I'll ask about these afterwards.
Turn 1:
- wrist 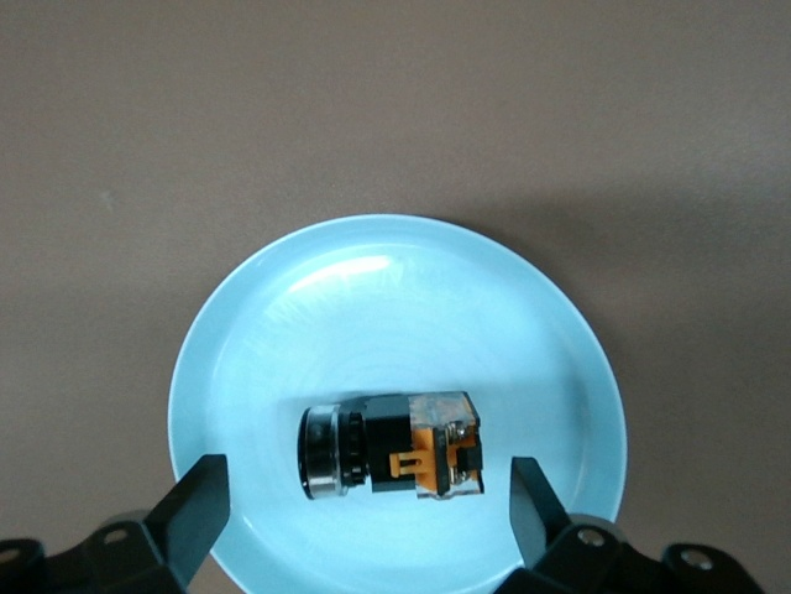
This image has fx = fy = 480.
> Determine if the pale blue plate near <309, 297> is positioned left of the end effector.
Yep
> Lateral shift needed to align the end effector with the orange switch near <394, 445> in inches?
0.3 inches to the right
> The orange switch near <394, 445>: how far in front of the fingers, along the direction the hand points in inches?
0.3 inches
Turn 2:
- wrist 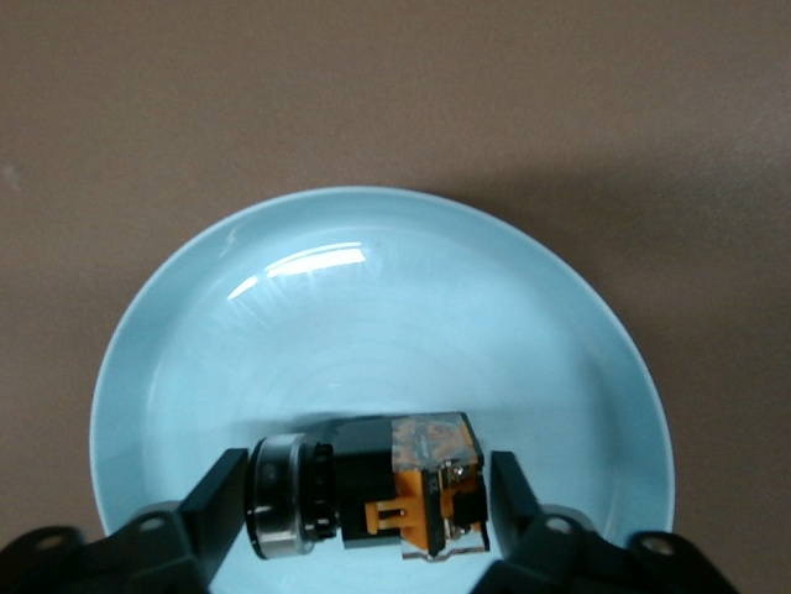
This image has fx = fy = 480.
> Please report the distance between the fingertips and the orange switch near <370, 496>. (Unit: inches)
1.4 inches
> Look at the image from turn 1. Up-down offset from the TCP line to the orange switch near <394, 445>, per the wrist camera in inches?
0.4 inches up
